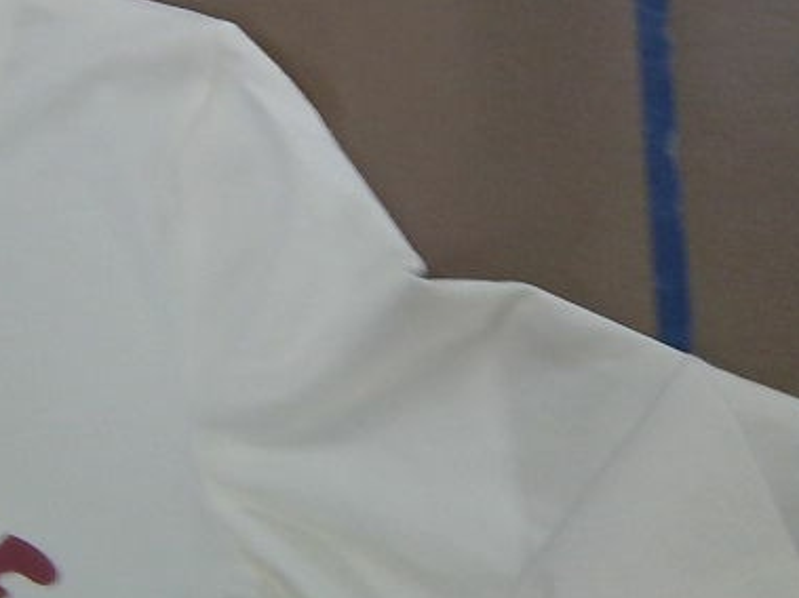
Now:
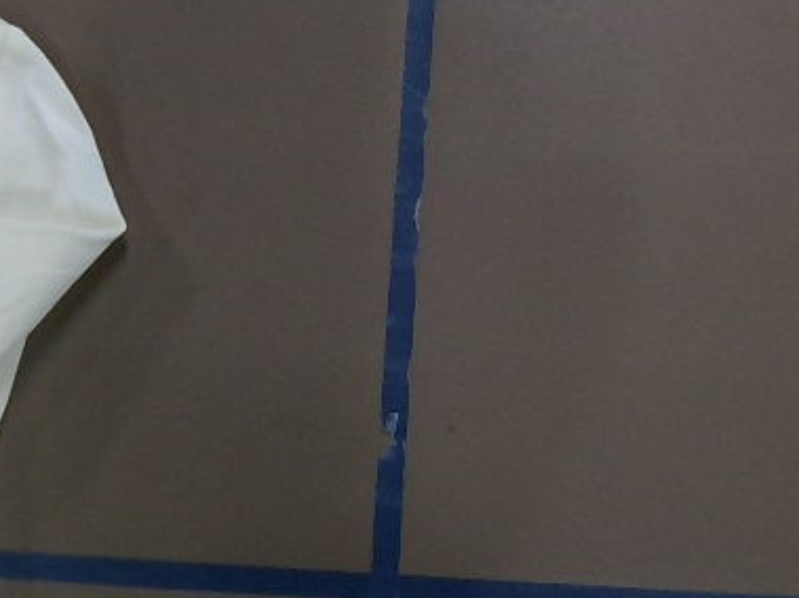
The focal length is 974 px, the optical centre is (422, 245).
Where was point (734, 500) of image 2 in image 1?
out of view
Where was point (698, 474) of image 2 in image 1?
out of view
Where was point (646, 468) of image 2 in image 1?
out of view
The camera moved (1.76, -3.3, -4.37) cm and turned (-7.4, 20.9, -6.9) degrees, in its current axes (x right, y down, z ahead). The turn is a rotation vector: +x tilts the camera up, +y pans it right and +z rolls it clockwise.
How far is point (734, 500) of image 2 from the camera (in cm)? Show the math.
Match in image 1: out of view, so can't triangulate
Depth: about 34.8 cm
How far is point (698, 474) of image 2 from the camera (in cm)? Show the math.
Match in image 1: out of view, so can't triangulate
Depth: about 34.9 cm
